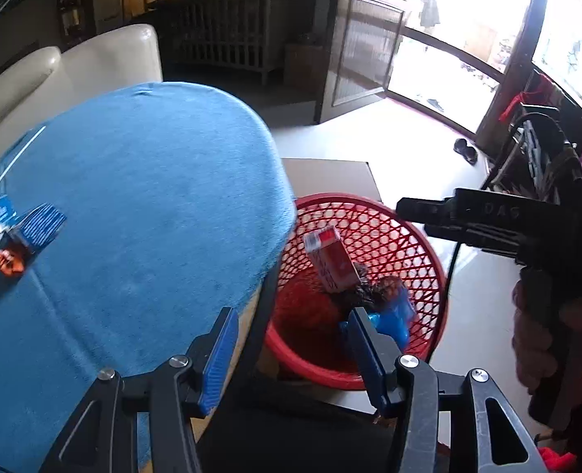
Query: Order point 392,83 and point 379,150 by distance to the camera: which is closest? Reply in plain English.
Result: From the camera's viewpoint, the closer of point 392,83 and point 379,150 is point 379,150.
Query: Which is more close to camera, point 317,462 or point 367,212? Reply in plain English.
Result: Depth-wise, of point 317,462 and point 367,212, the nearer is point 317,462.
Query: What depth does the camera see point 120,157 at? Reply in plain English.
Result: The depth of point 120,157 is 11.3 in.
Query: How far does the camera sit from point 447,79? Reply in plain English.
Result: The camera is separated from point 447,79 by 70.6 in.
